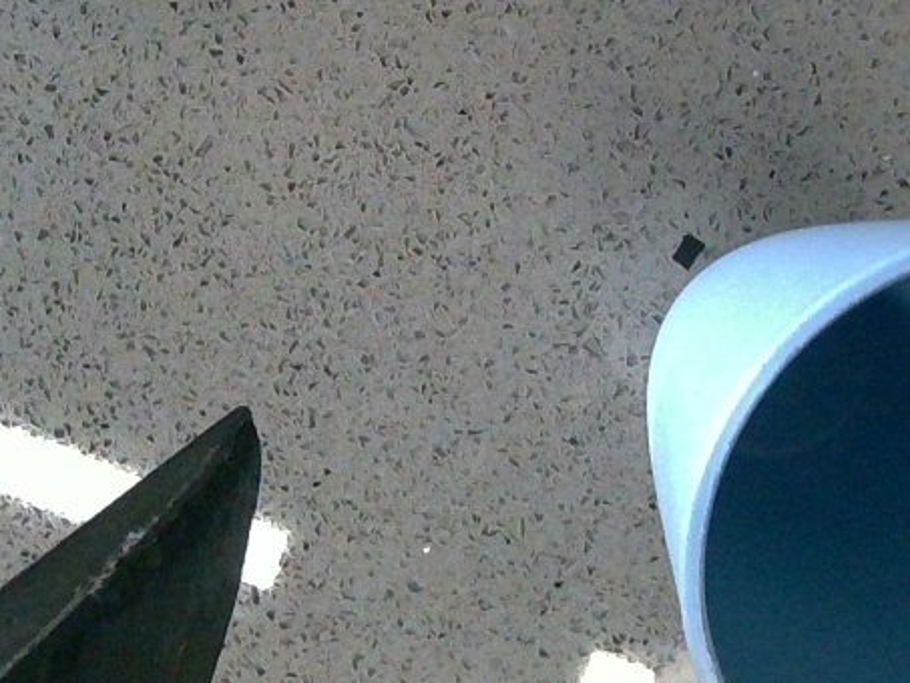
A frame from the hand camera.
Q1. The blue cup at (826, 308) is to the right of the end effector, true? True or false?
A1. True

